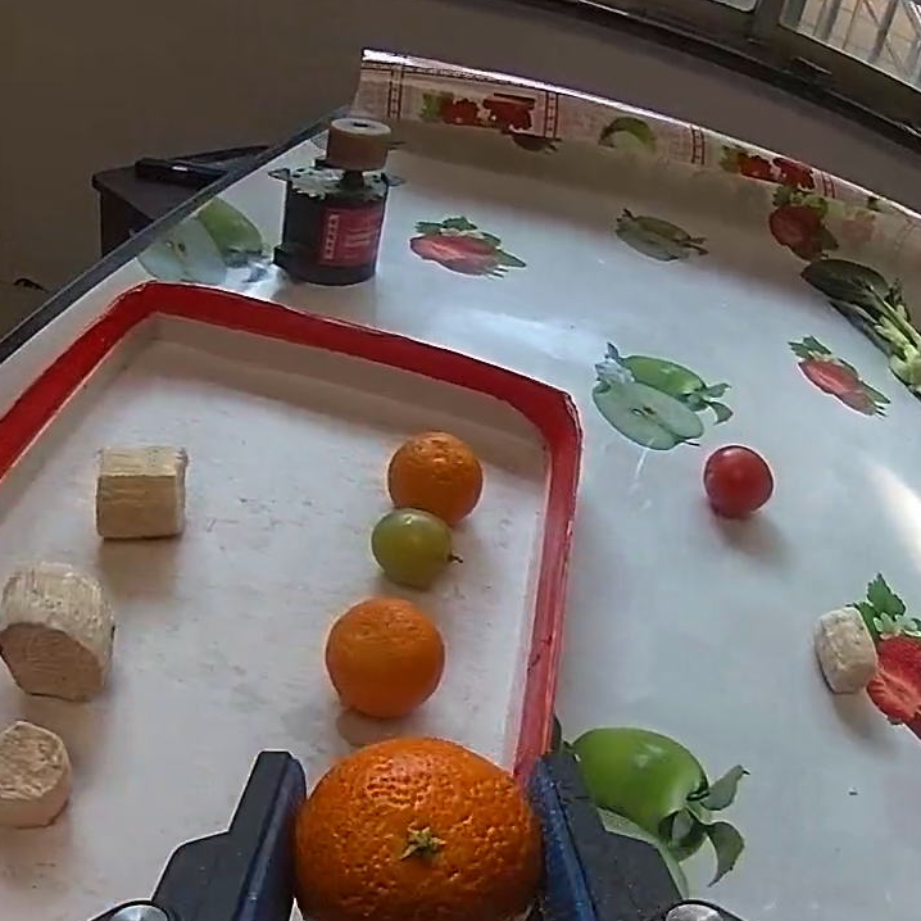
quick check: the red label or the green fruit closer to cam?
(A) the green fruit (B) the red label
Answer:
A
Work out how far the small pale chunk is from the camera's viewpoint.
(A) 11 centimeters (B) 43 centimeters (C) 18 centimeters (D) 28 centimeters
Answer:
D
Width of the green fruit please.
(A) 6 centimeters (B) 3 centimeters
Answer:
B
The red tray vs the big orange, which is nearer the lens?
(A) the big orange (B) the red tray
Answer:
A
